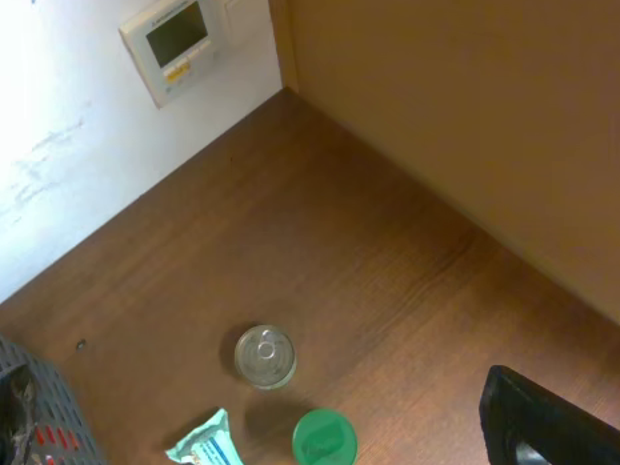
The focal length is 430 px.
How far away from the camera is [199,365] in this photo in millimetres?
558

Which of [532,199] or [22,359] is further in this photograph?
[532,199]

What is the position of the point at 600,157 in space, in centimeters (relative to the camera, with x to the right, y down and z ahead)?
(27.2, -7.1, 43.7)

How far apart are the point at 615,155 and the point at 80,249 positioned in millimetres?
680

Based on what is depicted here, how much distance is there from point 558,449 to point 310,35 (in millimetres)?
649

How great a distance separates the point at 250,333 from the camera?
542 millimetres

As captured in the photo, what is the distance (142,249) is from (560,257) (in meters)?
0.566

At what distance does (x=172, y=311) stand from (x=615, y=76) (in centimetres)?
54.5

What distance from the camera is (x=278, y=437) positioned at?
517 mm

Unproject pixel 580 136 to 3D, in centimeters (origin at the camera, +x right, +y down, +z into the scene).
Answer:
(25.5, -9.1, 43.6)

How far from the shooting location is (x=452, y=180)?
61.5cm

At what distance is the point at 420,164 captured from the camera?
2.116ft

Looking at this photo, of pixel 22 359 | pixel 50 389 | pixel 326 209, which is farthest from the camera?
pixel 326 209

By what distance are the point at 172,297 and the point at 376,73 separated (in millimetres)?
417

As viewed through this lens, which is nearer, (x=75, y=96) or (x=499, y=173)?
(x=75, y=96)

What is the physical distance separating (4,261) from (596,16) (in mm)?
717

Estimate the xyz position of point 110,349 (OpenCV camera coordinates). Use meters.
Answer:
(-0.276, 0.162, 0.570)

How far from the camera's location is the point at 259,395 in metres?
0.540

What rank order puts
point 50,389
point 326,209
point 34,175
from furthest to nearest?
point 326,209
point 34,175
point 50,389

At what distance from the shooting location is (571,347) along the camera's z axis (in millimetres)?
555

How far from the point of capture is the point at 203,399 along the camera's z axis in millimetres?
539

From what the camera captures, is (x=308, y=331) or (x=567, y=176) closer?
(x=567, y=176)

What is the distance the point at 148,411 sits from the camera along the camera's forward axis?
53.3cm
